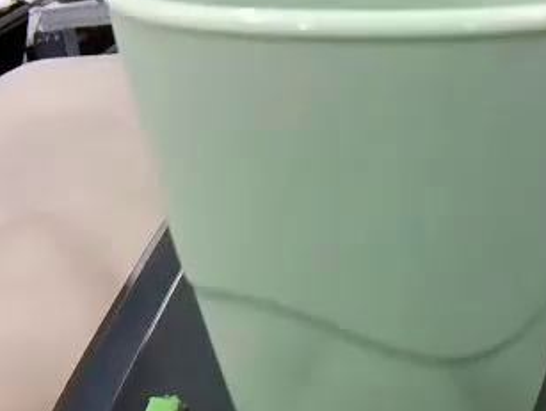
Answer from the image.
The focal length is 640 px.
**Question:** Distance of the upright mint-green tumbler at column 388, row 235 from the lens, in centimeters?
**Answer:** approx. 7.7 centimeters

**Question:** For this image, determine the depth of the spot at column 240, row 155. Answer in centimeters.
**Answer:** approx. 7.8 centimeters

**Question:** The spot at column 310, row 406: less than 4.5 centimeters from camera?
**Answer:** no

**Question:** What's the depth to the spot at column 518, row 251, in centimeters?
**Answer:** approx. 8.1 centimeters

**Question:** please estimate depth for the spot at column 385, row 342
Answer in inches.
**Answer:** approx. 3.5 inches

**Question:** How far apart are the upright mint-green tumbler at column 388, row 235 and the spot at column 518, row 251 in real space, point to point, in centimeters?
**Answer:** approx. 1.9 centimeters

